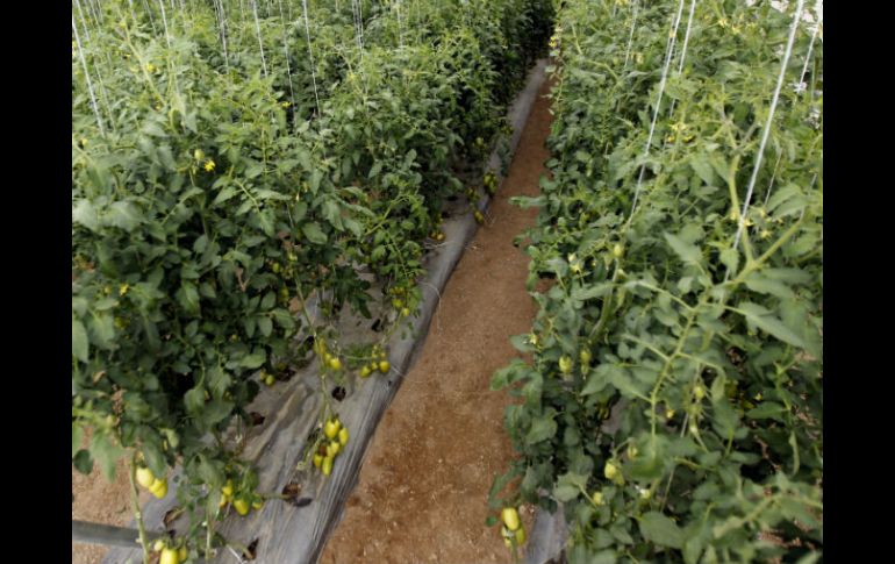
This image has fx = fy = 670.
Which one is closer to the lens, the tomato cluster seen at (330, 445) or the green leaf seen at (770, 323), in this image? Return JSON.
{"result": "green leaf"}
